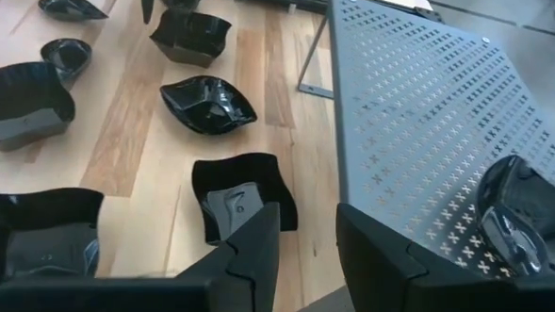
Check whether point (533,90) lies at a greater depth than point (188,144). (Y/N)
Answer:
Y.
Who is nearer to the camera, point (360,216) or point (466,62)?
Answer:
Point (360,216).
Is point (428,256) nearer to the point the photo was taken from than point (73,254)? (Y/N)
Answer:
Y.
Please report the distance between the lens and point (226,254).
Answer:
6.7 cm.
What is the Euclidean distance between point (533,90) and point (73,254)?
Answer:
336.1 cm.
